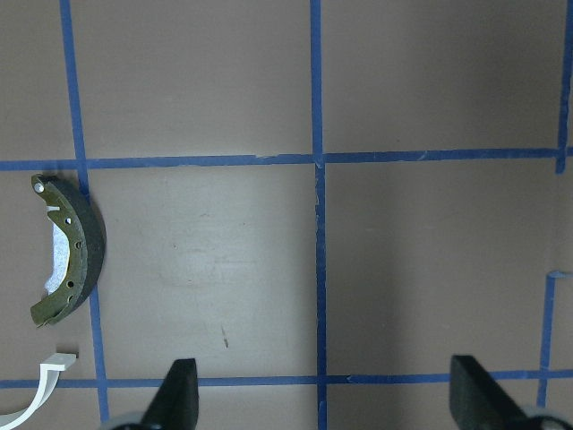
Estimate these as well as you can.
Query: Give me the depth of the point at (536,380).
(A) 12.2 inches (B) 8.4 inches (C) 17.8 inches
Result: C
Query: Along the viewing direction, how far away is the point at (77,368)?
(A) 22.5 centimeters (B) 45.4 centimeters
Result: B
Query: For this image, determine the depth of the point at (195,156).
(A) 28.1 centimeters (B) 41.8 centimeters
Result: B
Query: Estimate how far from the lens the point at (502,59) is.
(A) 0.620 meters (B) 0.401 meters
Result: B
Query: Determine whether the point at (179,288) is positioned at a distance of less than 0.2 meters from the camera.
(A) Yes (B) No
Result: B
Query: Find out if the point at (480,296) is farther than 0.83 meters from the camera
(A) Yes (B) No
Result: B
